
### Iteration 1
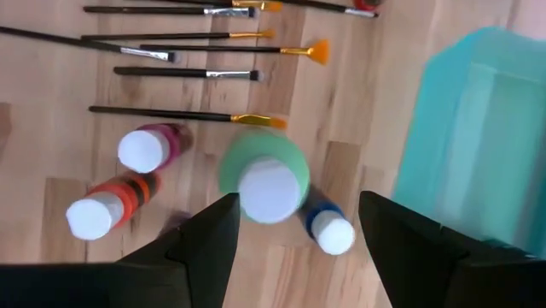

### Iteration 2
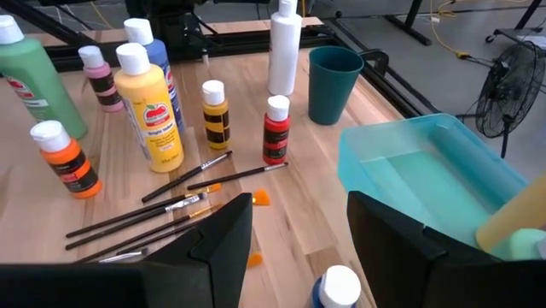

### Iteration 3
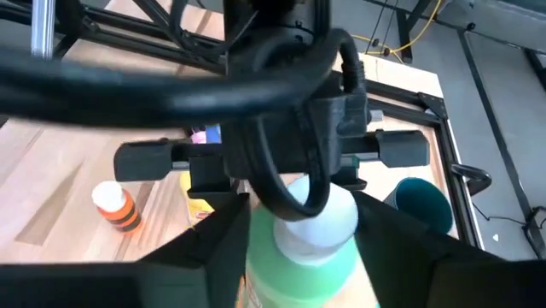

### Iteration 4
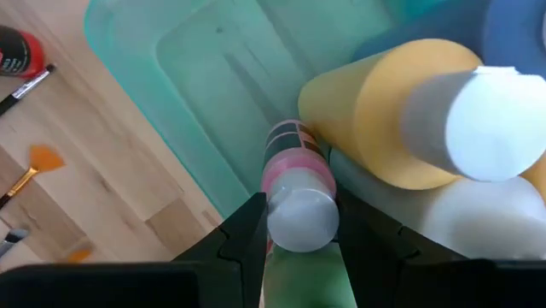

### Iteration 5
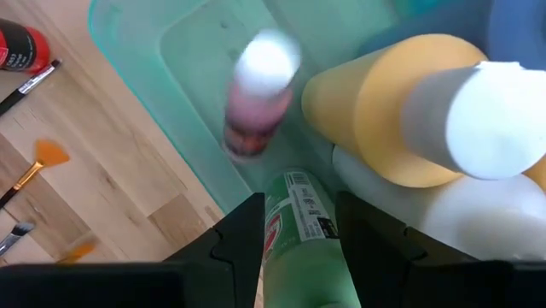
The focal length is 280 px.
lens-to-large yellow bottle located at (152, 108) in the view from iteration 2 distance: 299 millimetres
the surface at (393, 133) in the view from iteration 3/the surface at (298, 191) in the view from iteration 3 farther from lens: the surface at (393, 133) in the view from iteration 3
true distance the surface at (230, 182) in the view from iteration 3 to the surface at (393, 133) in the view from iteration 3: 101 millimetres
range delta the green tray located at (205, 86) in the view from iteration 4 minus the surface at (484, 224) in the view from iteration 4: 126 millimetres
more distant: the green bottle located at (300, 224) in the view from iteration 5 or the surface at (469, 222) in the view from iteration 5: the green bottle located at (300, 224) in the view from iteration 5
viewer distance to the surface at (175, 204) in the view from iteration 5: 230 millimetres
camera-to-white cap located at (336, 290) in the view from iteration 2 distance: 188 millimetres
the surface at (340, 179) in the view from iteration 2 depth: 384 millimetres
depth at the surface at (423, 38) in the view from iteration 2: 2857 millimetres
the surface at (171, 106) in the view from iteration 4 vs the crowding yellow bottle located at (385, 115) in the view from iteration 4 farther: the surface at (171, 106) in the view from iteration 4
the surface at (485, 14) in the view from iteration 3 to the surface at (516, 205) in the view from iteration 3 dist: 2309 millimetres
